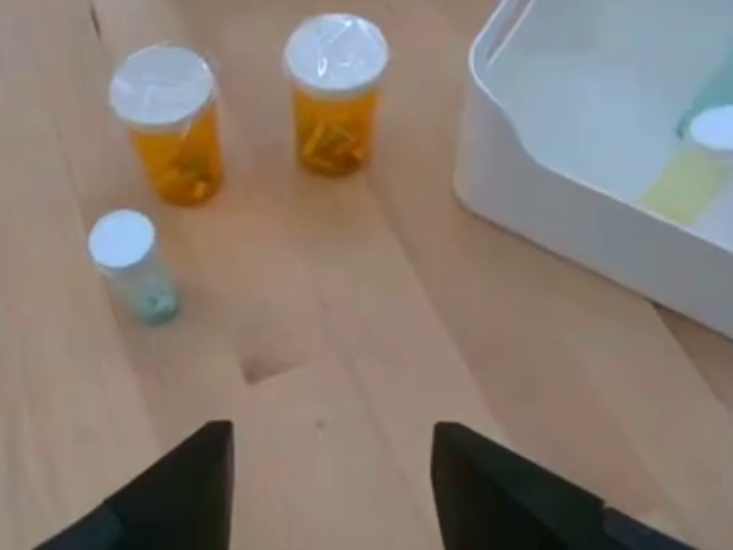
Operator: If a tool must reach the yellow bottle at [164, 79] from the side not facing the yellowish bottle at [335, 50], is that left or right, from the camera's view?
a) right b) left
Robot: b
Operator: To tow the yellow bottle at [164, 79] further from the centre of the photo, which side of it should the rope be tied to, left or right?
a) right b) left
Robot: b
